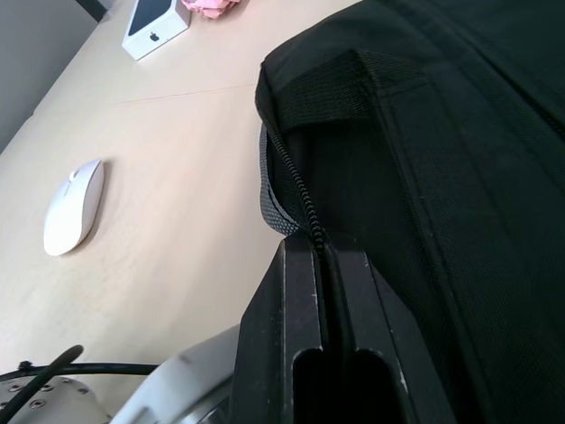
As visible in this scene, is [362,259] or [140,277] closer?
[362,259]

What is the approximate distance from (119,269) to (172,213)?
0.056 metres

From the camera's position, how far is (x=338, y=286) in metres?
0.068

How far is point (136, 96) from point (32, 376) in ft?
1.041

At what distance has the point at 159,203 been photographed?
0.907ft

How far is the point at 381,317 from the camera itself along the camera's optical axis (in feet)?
0.206

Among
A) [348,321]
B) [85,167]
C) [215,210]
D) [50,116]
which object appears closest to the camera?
[348,321]

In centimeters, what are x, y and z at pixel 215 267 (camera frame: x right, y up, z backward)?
(-4.0, -3.3, -21.3)

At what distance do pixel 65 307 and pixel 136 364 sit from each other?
0.107m

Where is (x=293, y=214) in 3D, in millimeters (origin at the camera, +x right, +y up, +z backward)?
(3, -1, -98)

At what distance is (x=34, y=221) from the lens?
1.213 feet

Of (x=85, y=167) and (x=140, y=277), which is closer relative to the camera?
(x=140, y=277)

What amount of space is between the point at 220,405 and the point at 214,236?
150 millimetres

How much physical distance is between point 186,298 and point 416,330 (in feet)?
0.572

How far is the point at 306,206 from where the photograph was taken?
0.095 m

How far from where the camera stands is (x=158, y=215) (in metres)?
0.269

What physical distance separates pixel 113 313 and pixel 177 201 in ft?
0.289

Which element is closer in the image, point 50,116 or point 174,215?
point 174,215

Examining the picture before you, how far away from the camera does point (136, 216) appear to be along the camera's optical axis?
28.3cm

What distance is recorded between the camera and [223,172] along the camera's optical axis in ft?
0.836

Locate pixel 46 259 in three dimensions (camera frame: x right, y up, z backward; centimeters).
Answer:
(-21.4, -4.3, -31.9)

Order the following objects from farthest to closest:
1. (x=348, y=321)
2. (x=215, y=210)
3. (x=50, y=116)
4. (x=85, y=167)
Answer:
(x=50, y=116), (x=85, y=167), (x=215, y=210), (x=348, y=321)

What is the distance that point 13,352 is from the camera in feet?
0.890
